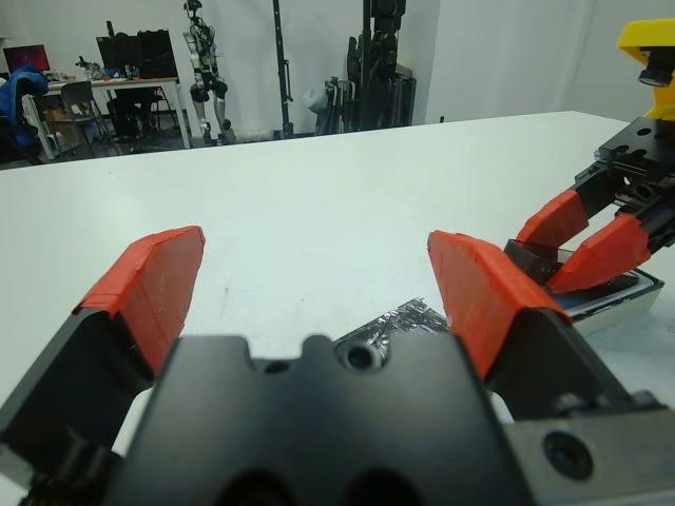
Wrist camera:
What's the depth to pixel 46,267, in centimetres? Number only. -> 24.1
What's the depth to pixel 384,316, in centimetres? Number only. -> 17.8
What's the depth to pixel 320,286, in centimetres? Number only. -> 23.4
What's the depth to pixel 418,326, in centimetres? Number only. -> 17.3
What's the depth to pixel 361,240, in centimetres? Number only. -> 29.0
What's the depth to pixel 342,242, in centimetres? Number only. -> 28.5
